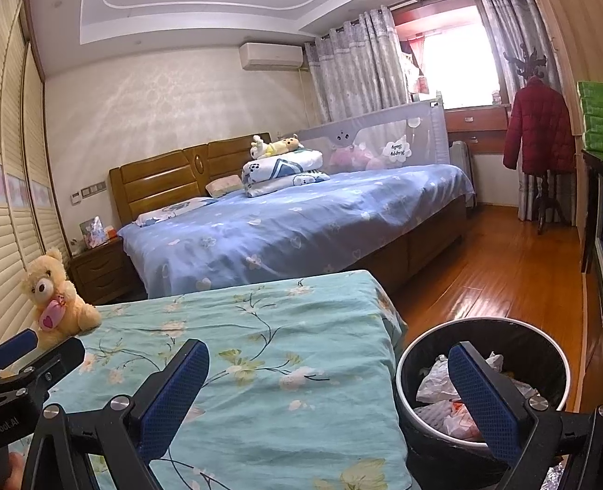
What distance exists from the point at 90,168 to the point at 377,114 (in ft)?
7.605

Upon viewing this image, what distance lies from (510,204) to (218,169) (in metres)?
2.630

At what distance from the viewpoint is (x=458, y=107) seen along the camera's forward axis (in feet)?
7.162

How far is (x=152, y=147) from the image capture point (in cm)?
218.0

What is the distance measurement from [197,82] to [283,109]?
1.044 metres

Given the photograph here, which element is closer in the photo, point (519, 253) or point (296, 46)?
point (519, 253)

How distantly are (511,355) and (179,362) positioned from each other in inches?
14.53

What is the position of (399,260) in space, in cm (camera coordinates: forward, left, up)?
(114.4, -40.5, -6.1)

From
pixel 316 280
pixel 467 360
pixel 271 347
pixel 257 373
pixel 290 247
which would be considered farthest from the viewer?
pixel 290 247

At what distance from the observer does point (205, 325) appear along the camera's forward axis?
0.420 meters

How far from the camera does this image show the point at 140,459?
46 mm

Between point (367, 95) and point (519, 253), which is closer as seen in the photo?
point (519, 253)

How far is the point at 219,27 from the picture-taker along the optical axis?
2.054 meters

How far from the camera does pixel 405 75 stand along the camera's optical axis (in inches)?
88.16

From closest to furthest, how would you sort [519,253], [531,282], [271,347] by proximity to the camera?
[271,347] → [531,282] → [519,253]

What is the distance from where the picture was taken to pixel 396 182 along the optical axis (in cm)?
116.6

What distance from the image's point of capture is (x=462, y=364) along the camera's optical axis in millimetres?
88

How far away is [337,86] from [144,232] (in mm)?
2463

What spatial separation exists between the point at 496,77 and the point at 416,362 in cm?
251.7

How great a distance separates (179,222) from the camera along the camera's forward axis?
4.750ft

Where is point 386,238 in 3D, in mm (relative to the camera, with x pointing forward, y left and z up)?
(1026, -312, 26)

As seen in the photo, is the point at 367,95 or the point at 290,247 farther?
the point at 367,95

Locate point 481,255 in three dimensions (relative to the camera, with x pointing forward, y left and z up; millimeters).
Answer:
(1395, -1006, -49)
